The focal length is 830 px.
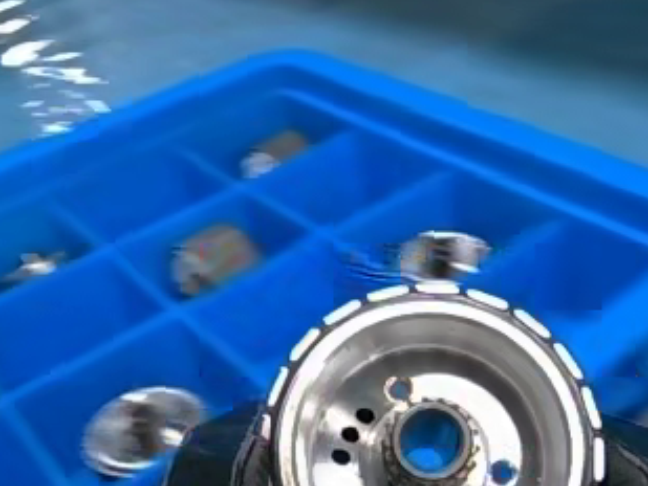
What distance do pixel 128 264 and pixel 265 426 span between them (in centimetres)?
19.5

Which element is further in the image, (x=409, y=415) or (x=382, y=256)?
(x=382, y=256)

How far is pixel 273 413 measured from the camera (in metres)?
0.09

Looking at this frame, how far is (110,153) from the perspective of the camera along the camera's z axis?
0.33 metres

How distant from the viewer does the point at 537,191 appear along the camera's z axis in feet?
0.88

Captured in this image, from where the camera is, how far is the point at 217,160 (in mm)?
351

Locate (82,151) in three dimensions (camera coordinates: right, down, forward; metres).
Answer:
(-0.092, -0.034, 0.320)

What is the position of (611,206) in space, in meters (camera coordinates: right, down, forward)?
(0.084, -0.011, 0.246)

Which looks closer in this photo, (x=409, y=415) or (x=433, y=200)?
(x=409, y=415)

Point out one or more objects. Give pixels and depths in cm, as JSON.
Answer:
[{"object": "roller", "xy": [433, 453], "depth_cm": 9.1}]

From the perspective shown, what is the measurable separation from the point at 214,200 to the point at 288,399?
0.704 feet

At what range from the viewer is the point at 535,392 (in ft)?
0.29

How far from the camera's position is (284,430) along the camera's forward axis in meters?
0.09

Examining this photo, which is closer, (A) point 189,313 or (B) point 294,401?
(B) point 294,401

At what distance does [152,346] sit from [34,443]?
1.73 inches

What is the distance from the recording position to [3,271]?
0.30 metres

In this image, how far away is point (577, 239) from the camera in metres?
0.26

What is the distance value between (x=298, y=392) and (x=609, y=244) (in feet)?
0.59
